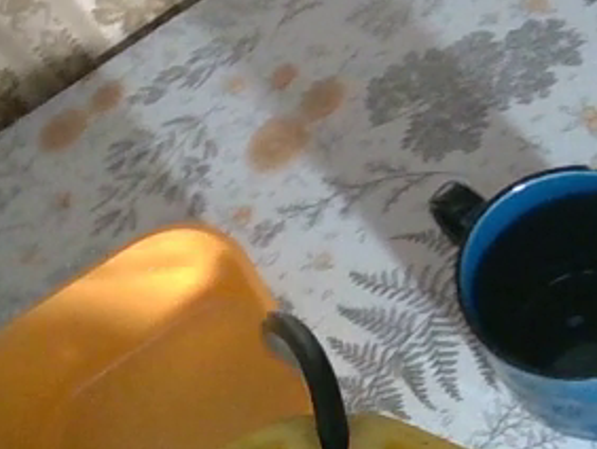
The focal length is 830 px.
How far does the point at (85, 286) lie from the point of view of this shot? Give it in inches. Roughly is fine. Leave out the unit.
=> 17
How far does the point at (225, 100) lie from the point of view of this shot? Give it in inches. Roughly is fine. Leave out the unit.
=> 22
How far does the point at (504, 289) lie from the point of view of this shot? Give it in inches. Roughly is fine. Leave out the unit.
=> 14
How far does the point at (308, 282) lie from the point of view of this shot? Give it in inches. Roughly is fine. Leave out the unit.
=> 18
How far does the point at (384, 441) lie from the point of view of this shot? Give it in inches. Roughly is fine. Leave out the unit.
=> 3
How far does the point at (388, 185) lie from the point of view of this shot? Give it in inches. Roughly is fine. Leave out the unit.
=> 18
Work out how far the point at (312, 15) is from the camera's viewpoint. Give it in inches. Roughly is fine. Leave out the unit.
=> 22
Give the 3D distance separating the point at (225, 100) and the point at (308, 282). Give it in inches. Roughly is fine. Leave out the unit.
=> 6
